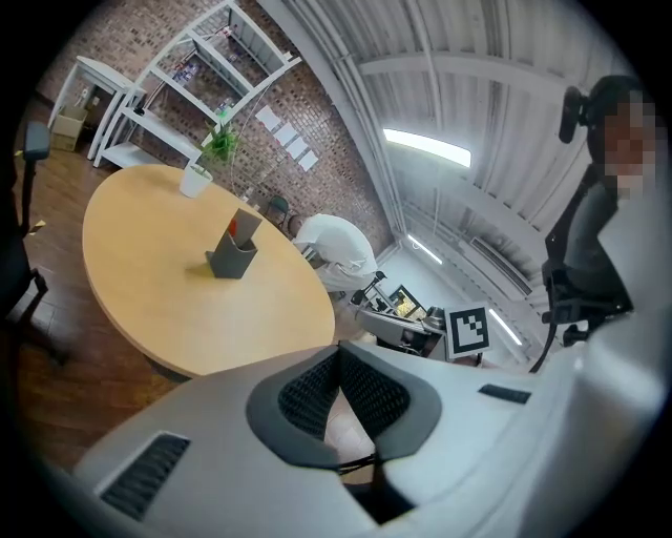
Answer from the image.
As seen in the photo, which lies farther from the camera: the point at column 400, row 164 or the pen holder?
=> point at column 400, row 164
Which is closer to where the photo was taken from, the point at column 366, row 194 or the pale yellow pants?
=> Not in this picture.
